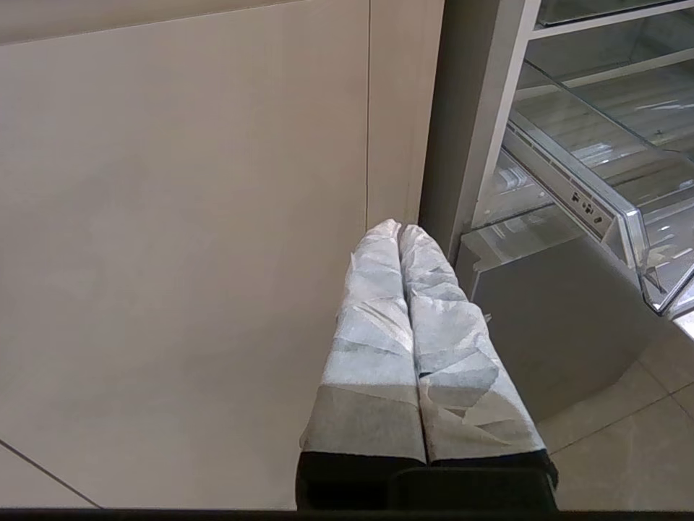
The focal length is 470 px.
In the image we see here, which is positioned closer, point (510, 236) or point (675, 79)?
point (510, 236)

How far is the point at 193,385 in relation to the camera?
601 mm

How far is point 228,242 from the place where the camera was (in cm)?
46.0

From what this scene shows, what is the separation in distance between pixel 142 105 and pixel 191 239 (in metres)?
0.13

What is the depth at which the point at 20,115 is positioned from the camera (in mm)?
312

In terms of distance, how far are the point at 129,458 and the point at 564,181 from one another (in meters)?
0.66

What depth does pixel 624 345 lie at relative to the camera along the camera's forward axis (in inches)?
39.40

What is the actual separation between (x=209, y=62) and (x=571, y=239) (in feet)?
1.43

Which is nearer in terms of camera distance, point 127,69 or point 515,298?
point 127,69

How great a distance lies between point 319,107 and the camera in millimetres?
399

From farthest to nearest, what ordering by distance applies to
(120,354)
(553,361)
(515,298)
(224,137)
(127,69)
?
(553,361)
(515,298)
(120,354)
(224,137)
(127,69)

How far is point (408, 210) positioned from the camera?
1.773ft

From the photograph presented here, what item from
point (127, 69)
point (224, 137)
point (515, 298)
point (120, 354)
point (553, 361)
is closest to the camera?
point (127, 69)

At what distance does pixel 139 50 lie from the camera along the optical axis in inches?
12.36

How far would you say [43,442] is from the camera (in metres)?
0.56

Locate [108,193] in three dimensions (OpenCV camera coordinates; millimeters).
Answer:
(-185, -52, 373)

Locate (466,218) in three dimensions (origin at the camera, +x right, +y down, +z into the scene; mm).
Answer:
(138, -50, 557)

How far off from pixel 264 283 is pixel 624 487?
105.2 cm

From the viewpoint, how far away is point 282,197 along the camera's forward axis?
44.8cm

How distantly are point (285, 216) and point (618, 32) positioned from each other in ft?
1.42

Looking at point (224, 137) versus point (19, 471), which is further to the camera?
point (19, 471)

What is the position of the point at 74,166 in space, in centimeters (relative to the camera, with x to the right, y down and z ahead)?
(-19.7, -6.8, 34.7)

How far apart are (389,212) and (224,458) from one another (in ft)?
1.70
